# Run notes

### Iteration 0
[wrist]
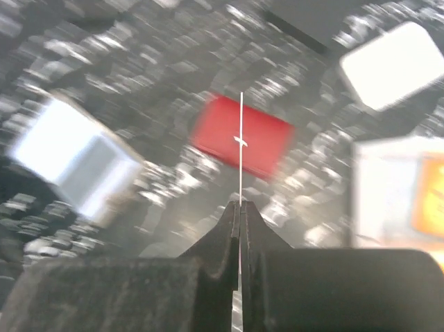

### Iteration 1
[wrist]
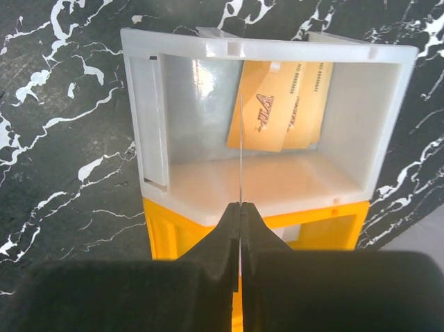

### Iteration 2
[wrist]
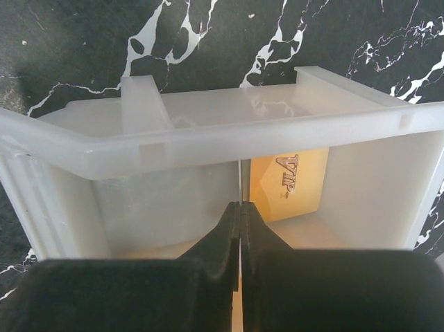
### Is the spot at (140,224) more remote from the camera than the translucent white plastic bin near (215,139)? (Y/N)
Y

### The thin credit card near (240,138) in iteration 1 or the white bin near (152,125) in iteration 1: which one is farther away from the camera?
The farther one is the thin credit card.

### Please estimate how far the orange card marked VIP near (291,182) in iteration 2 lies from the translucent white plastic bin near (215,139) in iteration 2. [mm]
Around 119 millimeters.

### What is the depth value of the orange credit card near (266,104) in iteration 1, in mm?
Roughly 256 millimeters.

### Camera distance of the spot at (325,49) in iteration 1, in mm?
171 millimeters, roughly.

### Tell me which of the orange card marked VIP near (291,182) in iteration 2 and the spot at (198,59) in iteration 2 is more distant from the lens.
The orange card marked VIP near (291,182) in iteration 2 is further.

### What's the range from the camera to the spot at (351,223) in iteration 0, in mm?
354 millimeters, roughly.

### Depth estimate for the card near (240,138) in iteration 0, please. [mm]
I'd estimate 352 millimeters.

